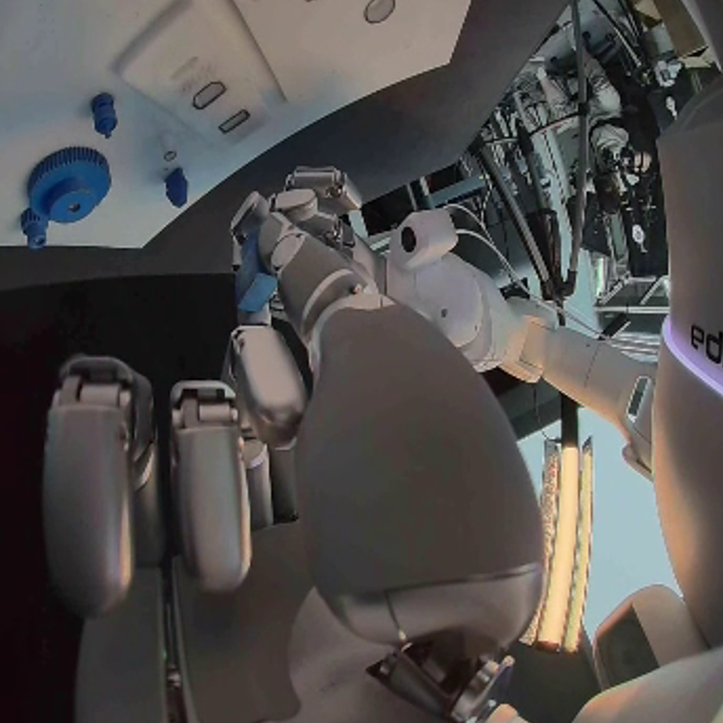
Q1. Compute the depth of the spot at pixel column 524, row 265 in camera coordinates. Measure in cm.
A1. roughly 134.5 cm

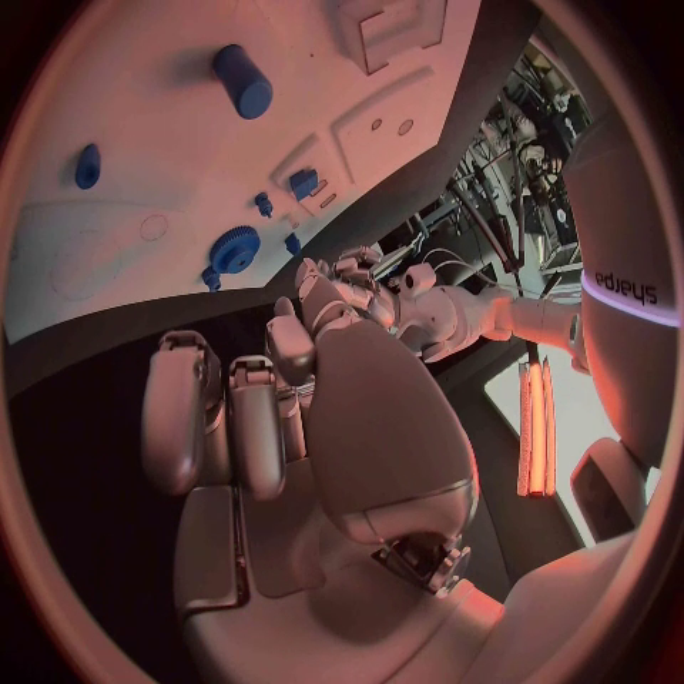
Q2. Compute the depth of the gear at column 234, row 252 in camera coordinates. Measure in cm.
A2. roughly 18.3 cm

